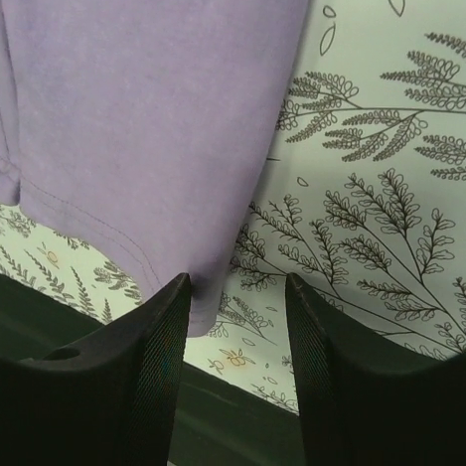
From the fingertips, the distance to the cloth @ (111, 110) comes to 8 cm.
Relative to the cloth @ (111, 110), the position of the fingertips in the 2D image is lower.
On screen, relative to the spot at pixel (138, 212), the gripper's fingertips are lower.
